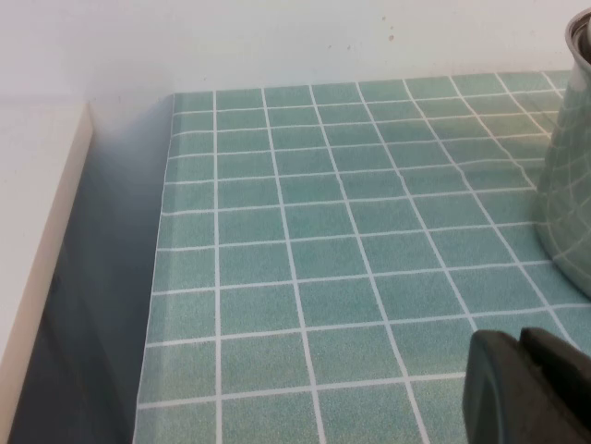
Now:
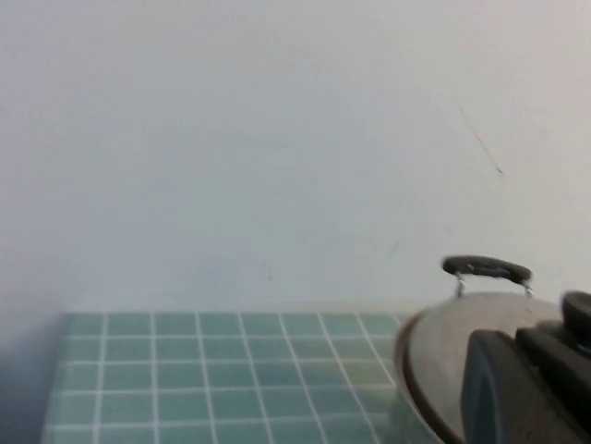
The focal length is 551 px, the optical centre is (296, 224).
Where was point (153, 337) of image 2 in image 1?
[266, 108]
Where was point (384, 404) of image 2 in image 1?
[535, 149]
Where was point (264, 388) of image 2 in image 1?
[392, 144]
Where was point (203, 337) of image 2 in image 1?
[318, 105]
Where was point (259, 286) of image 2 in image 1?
[375, 48]
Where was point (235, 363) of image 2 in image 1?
[355, 124]
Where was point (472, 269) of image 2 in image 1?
out of view
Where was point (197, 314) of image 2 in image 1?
[310, 85]
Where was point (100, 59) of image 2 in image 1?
out of view
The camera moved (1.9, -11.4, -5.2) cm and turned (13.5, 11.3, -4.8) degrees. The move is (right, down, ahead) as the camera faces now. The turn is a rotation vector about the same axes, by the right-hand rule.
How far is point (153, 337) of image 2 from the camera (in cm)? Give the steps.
Match in image 1: (266, 108)
Lens distortion: small
With the camera's turn undone = (266, 108) rotated by (-13.5, -11.3, 4.8) degrees = (160, 232)
Disparity in y = 232 − 337 = -105 px
Pixels from centre = 232 − 224 = 8 px
Depth = (focal length × move down − pixels from centre × move ahead) ÷ disparity = (551 × (-11.4) − 8 × (-5.2)) ÷ (-105) = (-6281.4 − (-41.6)) ÷ (-105) = -6239.8 ÷ (-105) = 59.4 cm
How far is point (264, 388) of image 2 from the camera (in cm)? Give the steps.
Match in image 1: (392, 144)
Lens distortion: small
With the camera's turn undone = (392, 144) rotated by (-13.5, -11.3, 4.8) degrees = (283, 279)
Disparity in y = 279 − 388 = -109 px
Pixels from centre = 279 − 224 = 55 px
Depth = (focal length × move down − pixels from centre × move ahead) ÷ disparity = (551 × (-11.4) − 55 × (-5.2)) ÷ (-109) = (-6281.4 − (-286)) ÷ (-109) = -5995.4 ÷ (-109) = 55.0 cm
